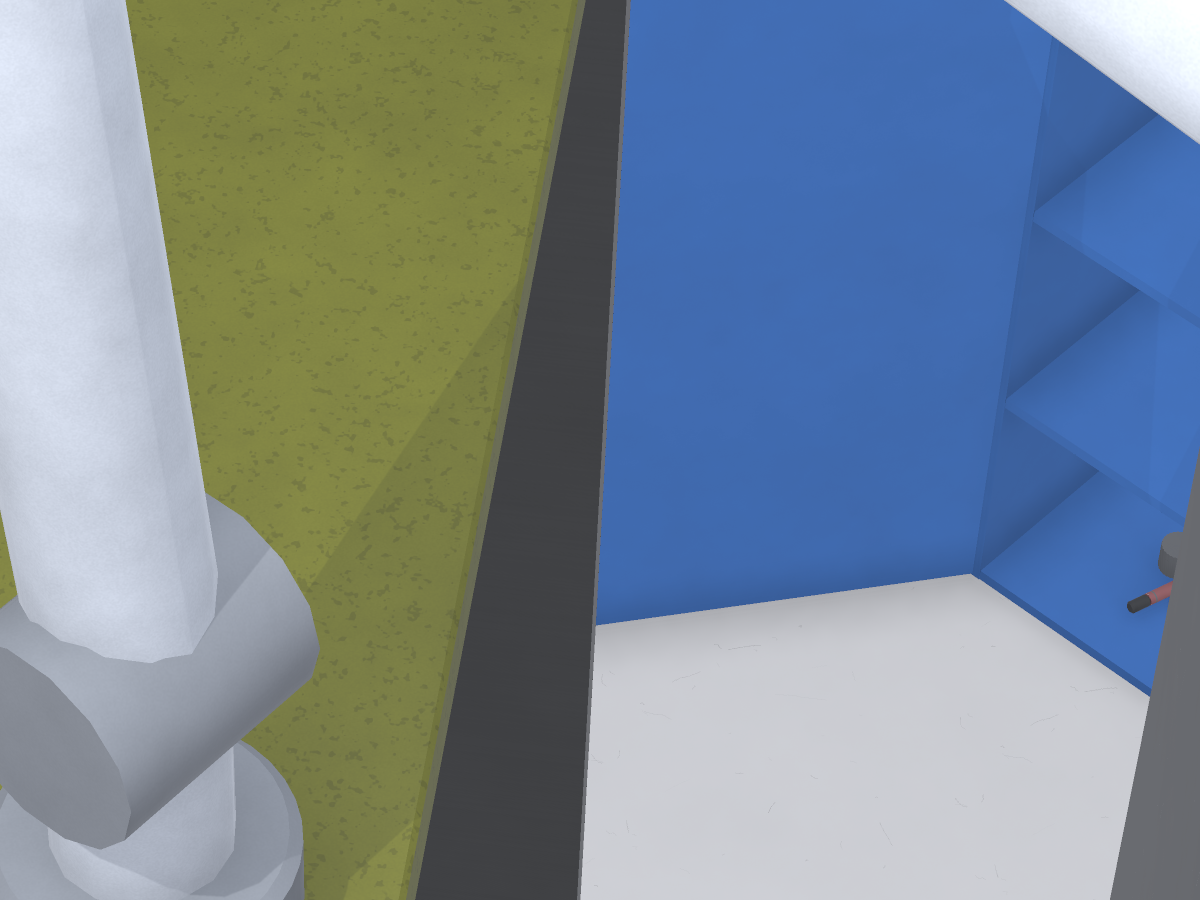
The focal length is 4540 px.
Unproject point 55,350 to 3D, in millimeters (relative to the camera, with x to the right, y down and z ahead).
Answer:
(-139, -25, 1158)

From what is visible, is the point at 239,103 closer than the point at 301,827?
No

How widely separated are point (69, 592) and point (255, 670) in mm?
67

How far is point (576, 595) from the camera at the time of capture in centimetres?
202.1

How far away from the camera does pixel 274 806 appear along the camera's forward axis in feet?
4.40

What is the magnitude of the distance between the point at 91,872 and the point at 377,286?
29.8cm

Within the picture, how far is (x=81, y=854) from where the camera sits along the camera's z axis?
1.30 meters

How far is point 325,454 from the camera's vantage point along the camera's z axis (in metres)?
1.48

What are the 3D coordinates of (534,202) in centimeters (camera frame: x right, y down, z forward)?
(-2.3, -8.5, 156.7)

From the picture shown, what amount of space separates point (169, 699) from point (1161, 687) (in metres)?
0.83

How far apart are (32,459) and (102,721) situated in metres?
0.08

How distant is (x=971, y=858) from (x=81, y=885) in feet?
4.06

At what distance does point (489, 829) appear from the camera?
2.15 meters

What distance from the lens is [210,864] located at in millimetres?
1314

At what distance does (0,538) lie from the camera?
145.3cm

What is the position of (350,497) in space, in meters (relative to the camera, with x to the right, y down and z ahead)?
(-0.081, 0.015, 1.471)

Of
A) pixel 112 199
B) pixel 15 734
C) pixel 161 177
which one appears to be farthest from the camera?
pixel 161 177

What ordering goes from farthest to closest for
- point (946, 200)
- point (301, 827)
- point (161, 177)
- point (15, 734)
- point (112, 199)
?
1. point (946, 200)
2. point (161, 177)
3. point (301, 827)
4. point (15, 734)
5. point (112, 199)

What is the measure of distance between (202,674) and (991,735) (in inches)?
53.26

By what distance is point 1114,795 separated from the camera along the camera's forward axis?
253.0 cm

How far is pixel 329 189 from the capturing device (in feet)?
5.14

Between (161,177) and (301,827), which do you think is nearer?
(301,827)
